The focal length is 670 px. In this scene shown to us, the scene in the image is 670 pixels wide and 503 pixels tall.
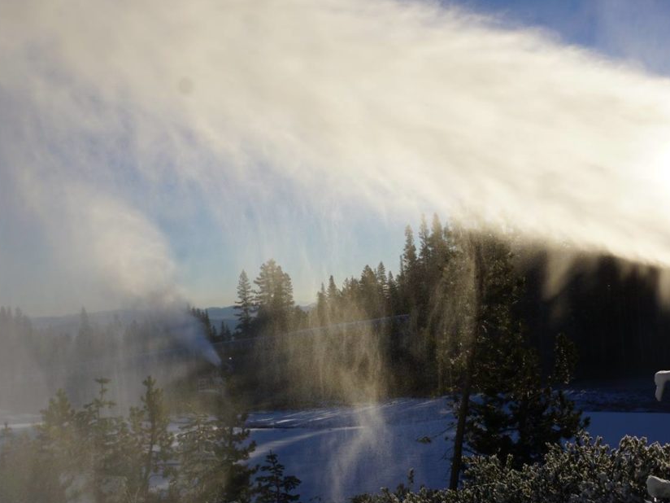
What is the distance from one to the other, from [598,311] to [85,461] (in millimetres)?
36473

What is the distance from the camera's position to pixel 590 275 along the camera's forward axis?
50322mm

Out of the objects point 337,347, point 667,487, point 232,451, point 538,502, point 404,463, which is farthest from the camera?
point 337,347

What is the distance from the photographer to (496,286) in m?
20.5

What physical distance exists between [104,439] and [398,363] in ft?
102

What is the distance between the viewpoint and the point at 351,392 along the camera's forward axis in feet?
192

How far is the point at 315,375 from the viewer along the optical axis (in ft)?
216

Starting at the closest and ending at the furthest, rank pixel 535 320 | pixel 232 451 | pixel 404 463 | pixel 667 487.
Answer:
pixel 667 487, pixel 232 451, pixel 404 463, pixel 535 320

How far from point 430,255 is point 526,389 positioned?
49.2 metres

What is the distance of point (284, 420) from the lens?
52671 millimetres

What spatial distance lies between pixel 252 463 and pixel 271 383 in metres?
26.3

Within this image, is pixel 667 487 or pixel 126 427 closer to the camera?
pixel 667 487

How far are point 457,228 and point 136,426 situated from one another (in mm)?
19500

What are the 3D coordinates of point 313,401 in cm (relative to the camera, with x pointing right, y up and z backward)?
(-192, -1322, -5874)

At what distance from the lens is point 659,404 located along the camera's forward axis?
36472 mm

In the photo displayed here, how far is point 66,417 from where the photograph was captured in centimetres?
3322

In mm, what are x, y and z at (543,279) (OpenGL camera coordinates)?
(15433, -2129, -50009)

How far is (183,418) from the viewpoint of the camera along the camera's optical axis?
59.6 m

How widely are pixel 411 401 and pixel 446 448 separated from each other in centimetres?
1416

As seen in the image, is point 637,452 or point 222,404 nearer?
point 637,452

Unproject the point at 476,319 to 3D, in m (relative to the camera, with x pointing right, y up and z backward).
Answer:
(4.32, -2.10, -20.64)

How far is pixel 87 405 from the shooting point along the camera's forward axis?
109ft

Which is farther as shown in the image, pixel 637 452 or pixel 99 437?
pixel 99 437
